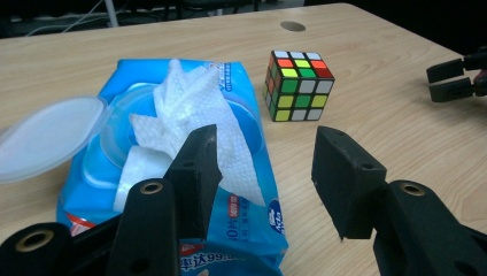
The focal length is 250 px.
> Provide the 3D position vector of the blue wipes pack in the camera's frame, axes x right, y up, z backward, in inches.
(0.0, -2.1, -4.7)
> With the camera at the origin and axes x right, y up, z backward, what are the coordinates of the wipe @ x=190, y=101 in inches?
(-1.5, 1.0, -7.1)
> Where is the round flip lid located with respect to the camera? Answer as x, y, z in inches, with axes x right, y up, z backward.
(-4.9, 0.0, -6.1)
